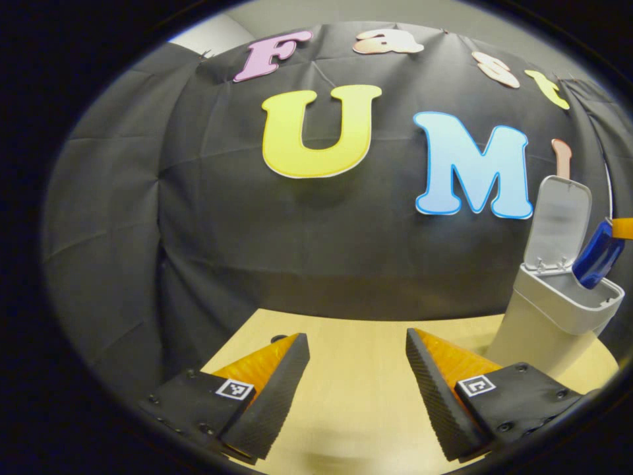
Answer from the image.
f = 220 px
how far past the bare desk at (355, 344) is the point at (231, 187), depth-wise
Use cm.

12.0 centimetres

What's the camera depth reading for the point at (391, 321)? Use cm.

56.6 centimetres

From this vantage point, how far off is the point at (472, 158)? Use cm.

40.3 centimetres

